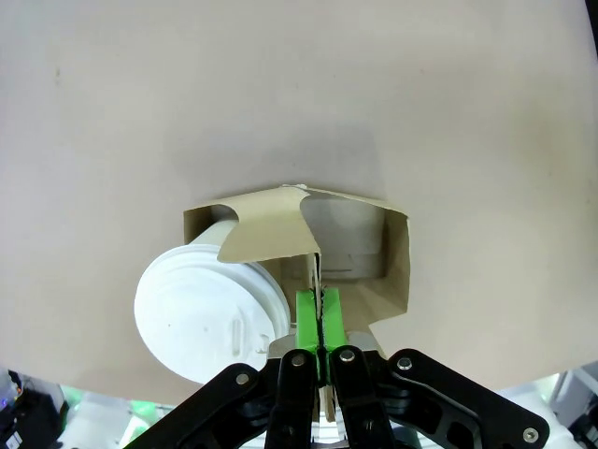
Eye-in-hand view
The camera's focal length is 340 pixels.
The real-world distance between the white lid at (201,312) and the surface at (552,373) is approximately 53.1 cm.
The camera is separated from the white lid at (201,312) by 16.9 cm.
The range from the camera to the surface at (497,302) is 36.0 cm.
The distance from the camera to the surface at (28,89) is 30.7 cm.
